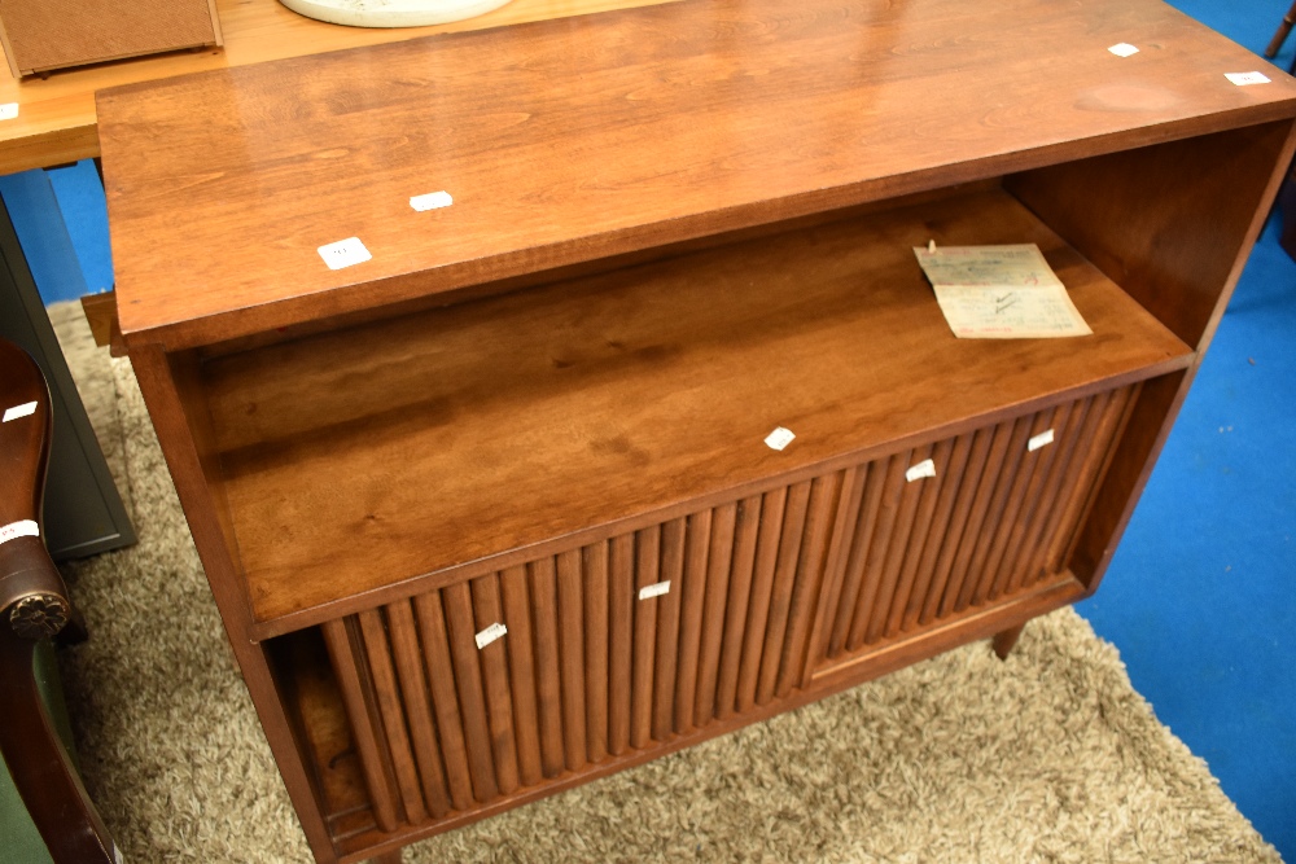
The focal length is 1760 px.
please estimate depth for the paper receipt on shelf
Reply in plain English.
The camera is 1.51 m from the paper receipt on shelf.

